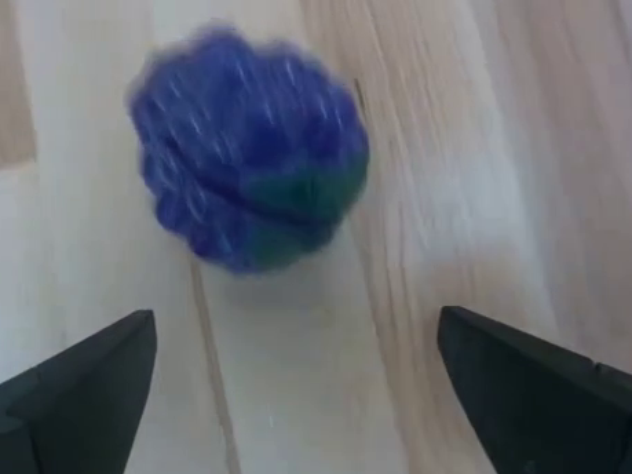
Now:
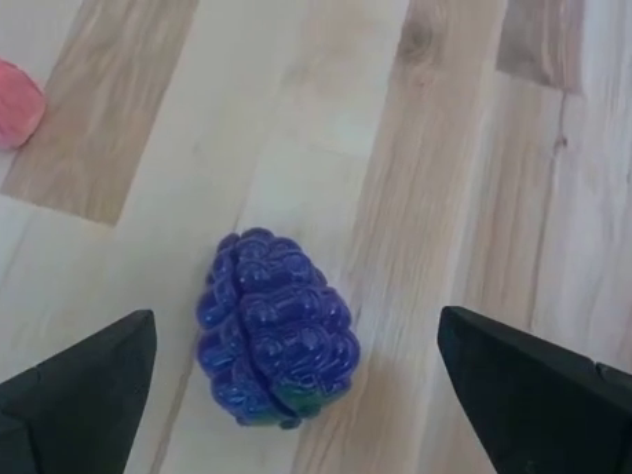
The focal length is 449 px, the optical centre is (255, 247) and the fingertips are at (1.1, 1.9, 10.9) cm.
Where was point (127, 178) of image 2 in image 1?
[21, 100]
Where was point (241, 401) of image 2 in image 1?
[235, 245]
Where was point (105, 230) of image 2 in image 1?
[30, 169]
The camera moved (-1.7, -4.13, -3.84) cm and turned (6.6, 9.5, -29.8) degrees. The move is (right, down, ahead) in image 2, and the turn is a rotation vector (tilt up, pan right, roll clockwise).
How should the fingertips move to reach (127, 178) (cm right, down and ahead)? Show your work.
In image 1: (21, 100)
Lens distortion: small
Without the rotation = (21, 100) rotated by (-6.6, -9.5, 29.8) degrees = (34, 25)
Shift in y = 25 − 178 = -153 px
Pixels from centre = 25 − 247 = -222 px
Depth = (focal length × move down − pixels from centre × move ahead) / shift = (449 × (-4.13) − (-222) × (-3.84)) / (-153) = (-1854.37 − 852.48) / (-153) = -2706.85 / (-153) = 17.7 cm
Right of the camera = (x − centre x) × depth / focal length = (127 − 255) × 17.7 / 449 = -5.0 cm
Down from the camera = (y − centre y) × depth / focal length = (178 − 247) × 17.7 / 449 = -2.7 cm
From the fingertips = (right, down, depth) − fingertips = (-5.0, -2.7, 17.7) − (1.1, 1.9, 10.9) = (-6.1, -4.6, 6.8) cm
Is that point where the fingertips would close? no
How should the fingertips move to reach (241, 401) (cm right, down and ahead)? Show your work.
In image 1: (235, 245)
Lens distortion: small
Without the rotation = (235, 245) rotated by (-6.6, -9.5, 29.8) degrees = (153, 266)
Shift in y = 266 − 401 = -135 px
Pixels from centre = 266 − 247 = 19 px
Depth = (focal length × move down − pixels from centre × move ahead) / shift = (449 × (-4.13) − 19 × (-3.84)) / (-135) = (-1854.37 − (-72.96)) / (-135) = -1781.41 / (-135) = 13.2 cm
Right of the camera = (x − centre x) × depth / focal length = (241 − 255) × 13.2 / 449 = -0.4 cm
Down from the camera = (y − centre y) × depth / focal length = (401 − 247) × 13.2 / 449 = 4.5 cm
From the fingertips = (right, down, depth) − fingertips = (-0.4, 4.5, 13.2) − (1.1, 1.9, 10.9) = (-1.5, 2.6, 2.3) cm
Is that point where the fingertips would close? no
